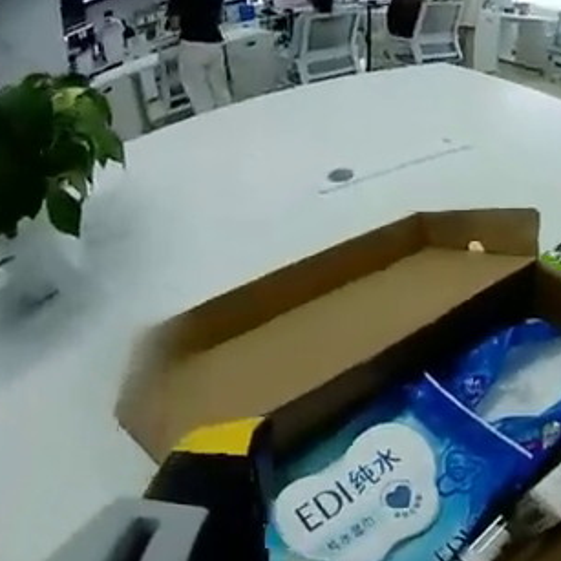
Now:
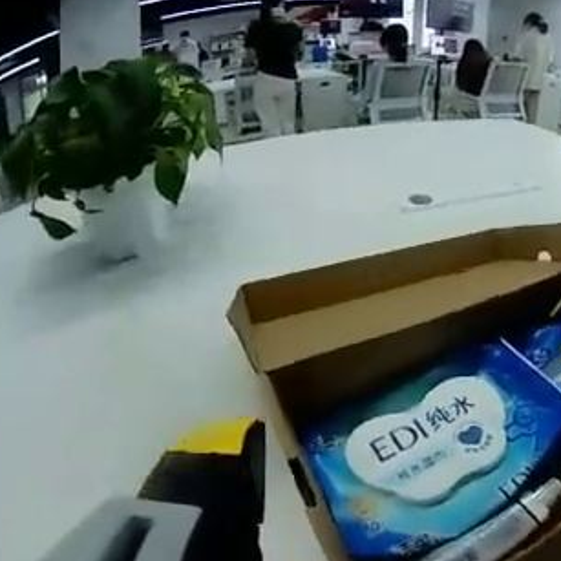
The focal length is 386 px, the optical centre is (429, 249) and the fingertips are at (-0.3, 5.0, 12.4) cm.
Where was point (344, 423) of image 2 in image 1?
[268, 485]
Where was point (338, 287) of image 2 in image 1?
[252, 310]
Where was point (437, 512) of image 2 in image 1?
out of view
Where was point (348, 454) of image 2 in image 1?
[276, 521]
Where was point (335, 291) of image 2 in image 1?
[245, 317]
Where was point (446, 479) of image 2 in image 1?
[379, 548]
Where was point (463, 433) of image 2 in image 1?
[390, 494]
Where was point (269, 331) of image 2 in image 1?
[178, 381]
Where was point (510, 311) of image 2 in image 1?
[435, 338]
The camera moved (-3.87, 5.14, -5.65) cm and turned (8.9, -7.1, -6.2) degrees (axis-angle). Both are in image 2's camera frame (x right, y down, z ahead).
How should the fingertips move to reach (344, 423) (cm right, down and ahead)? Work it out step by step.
In image 1: (268, 485)
Lens distortion: too large to triangulate
Depth ≈ 23.7 cm
Right of the camera ≈ -5.7 cm
Down from the camera ≈ 11.6 cm
From the fingertips = (right, down, depth) − fingertips = (-5.7, 11.6, 23.7) − (-0.3, 5.0, 12.4) = (-5.4, 6.6, 11.3) cm
Would the fingertips close on that exact spot? no
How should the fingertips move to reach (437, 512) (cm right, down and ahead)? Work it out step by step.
In image 1: out of view, so can't triangulate
Depth ≈ 18.4 cm
Right of the camera ≈ 0.5 cm
Down from the camera ≈ 15.0 cm
From the fingertips = (right, down, depth) − fingertips = (0.5, 15.0, 18.4) − (-0.3, 5.0, 12.4) = (0.8, 10.0, 6.0) cm
Would the fingertips close on that exact spot? no
